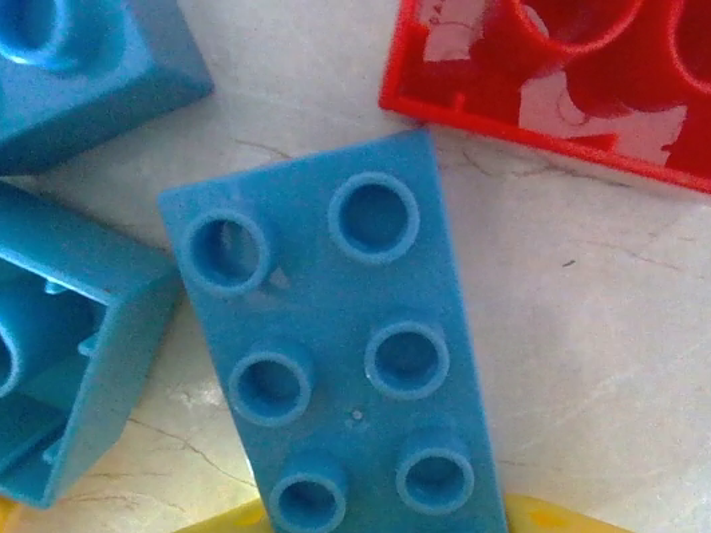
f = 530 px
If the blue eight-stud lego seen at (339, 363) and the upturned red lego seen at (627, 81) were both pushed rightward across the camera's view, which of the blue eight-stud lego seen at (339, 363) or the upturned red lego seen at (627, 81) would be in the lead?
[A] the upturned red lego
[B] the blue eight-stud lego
A

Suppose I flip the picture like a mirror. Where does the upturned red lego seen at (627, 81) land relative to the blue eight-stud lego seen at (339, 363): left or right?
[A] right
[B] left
B

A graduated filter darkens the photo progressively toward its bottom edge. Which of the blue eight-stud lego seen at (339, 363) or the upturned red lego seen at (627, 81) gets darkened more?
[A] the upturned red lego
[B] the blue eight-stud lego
B

